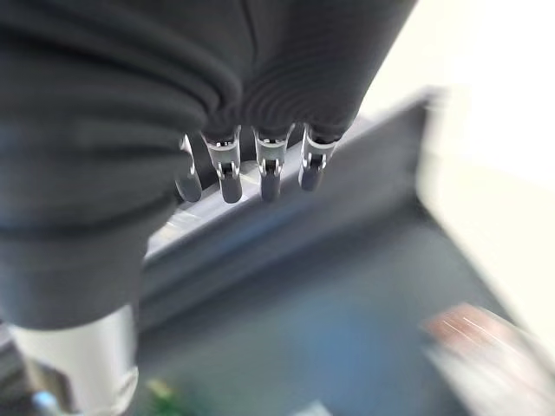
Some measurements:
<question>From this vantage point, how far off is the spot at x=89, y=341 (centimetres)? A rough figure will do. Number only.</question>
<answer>7</answer>
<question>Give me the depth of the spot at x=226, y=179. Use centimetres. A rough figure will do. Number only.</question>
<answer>18</answer>
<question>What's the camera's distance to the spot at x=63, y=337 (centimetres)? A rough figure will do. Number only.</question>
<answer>6</answer>
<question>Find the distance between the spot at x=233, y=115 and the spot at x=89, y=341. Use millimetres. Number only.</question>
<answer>70</answer>
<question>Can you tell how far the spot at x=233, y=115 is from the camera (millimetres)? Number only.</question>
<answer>80</answer>
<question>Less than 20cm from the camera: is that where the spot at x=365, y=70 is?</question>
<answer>yes</answer>
